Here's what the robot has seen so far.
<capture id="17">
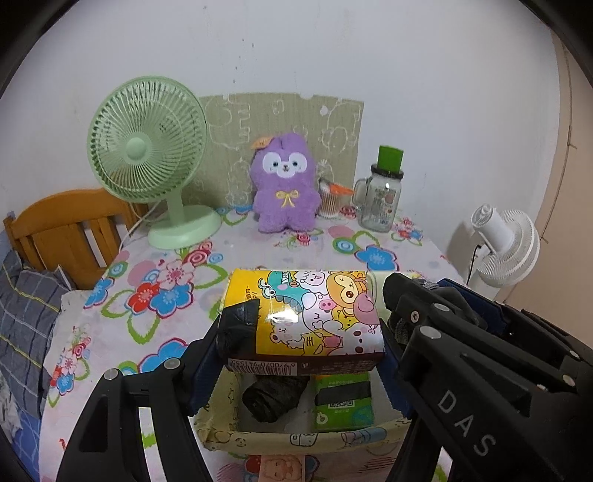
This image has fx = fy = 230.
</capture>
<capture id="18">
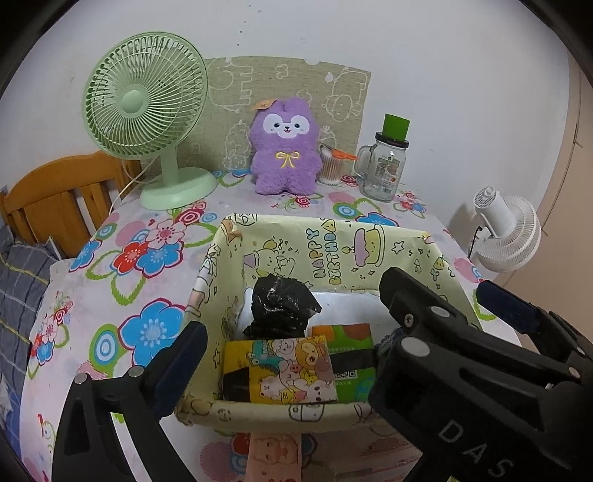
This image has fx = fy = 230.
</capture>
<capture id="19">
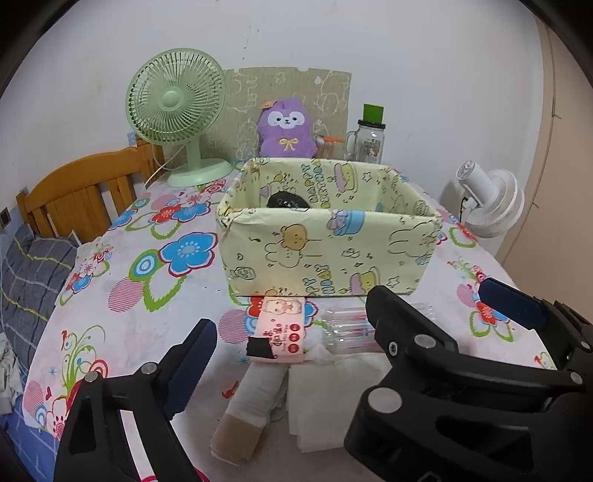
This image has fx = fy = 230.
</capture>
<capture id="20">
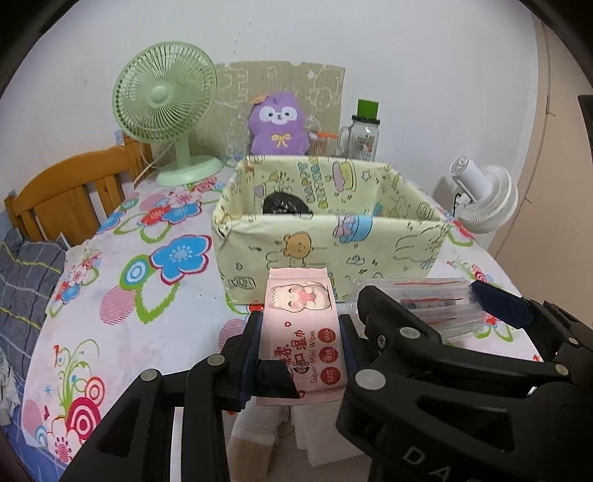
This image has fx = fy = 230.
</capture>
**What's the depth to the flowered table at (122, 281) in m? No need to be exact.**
0.22 metres.

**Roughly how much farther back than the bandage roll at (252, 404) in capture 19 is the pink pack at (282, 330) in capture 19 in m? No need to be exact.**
0.05 metres.

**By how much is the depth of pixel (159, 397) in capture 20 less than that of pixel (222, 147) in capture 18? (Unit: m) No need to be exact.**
0.42 metres.

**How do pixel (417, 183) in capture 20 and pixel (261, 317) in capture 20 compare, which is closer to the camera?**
Pixel (261, 317) in capture 20.

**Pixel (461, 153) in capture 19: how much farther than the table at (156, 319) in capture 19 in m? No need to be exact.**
0.45 metres.

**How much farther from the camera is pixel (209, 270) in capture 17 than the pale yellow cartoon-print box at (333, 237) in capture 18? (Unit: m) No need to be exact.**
0.16 metres.

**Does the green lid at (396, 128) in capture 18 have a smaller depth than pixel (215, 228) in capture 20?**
No.

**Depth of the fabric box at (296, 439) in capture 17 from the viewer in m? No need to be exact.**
0.10 metres.

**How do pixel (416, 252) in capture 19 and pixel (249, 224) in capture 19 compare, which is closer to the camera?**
Pixel (249, 224) in capture 19.

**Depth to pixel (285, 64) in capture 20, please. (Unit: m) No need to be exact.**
0.44 metres.

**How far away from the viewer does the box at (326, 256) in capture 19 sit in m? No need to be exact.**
0.19 metres.

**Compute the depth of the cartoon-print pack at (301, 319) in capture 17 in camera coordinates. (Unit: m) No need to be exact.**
0.10 metres.

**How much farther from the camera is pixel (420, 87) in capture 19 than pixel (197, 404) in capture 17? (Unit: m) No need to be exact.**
0.43 metres.

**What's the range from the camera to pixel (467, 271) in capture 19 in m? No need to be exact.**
0.26 metres.

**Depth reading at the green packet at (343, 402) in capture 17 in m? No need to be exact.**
0.17 metres.

